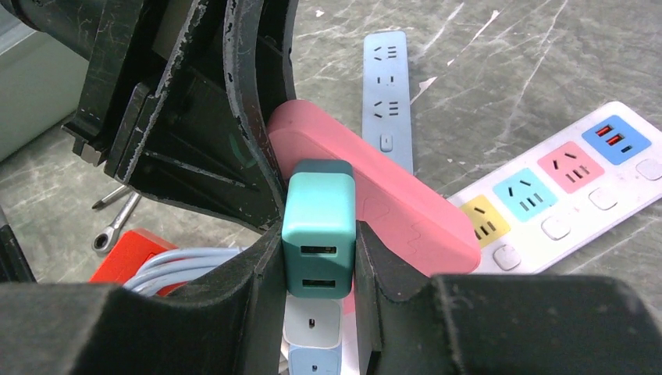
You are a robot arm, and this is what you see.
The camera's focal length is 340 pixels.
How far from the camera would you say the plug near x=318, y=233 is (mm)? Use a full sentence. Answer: The distance between the lens and the plug near x=318, y=233 is 114 millimeters.
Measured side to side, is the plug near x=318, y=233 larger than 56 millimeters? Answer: No
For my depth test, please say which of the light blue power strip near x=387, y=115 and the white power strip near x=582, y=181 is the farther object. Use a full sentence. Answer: When the light blue power strip near x=387, y=115 and the white power strip near x=582, y=181 are compared by camera distance, the farther is the light blue power strip.
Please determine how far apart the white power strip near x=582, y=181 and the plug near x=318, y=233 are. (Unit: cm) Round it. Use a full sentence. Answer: Between the white power strip near x=582, y=181 and the plug near x=318, y=233, the distance is 23 centimeters.
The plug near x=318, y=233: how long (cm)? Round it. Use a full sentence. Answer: The estimate for the length of the plug near x=318, y=233 is 6 centimeters.
